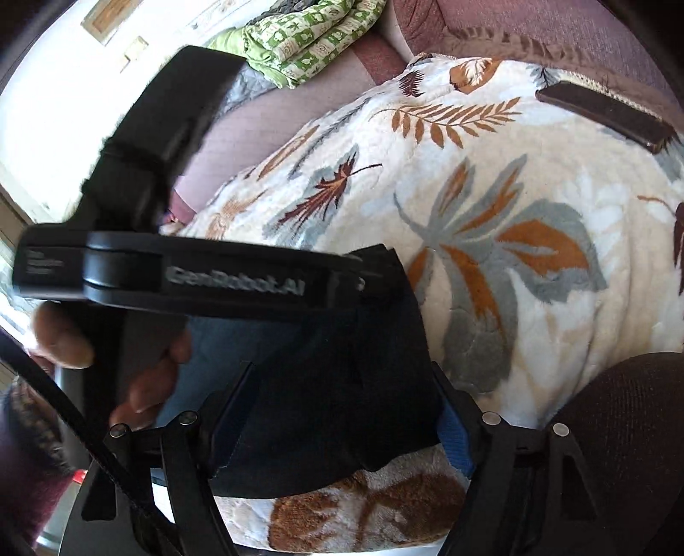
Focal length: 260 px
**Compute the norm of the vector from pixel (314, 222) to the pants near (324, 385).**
15.9 cm

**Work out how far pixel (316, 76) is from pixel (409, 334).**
64.8 cm

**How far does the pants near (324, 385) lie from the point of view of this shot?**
13.6 cm

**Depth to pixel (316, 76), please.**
46.7 cm

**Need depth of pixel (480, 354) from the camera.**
10.4 cm

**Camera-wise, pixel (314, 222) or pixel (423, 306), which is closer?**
pixel (423, 306)

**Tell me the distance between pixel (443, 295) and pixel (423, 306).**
1.2 cm

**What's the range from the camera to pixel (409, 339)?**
11.7 cm

